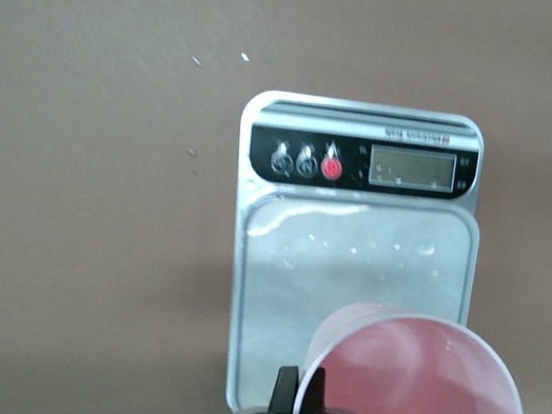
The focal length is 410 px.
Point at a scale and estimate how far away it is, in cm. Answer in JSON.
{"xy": [357, 192], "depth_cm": 24.2}
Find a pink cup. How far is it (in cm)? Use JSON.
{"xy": [413, 370], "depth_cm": 21.1}
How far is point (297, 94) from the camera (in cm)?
23.3
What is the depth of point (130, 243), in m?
0.254
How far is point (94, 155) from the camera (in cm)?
24.1
